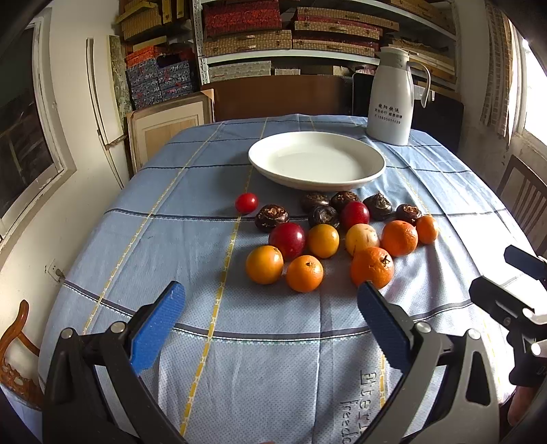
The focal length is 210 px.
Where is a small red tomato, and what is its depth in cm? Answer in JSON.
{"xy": [248, 202], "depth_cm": 28.8}
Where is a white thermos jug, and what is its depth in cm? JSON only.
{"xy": [392, 96], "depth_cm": 42.1}
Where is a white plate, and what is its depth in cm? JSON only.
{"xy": [312, 161], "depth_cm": 39.8}
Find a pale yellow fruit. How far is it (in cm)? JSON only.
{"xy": [361, 236], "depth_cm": 21.7}
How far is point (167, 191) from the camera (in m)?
0.362
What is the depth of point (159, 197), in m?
0.348
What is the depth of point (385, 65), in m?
0.390
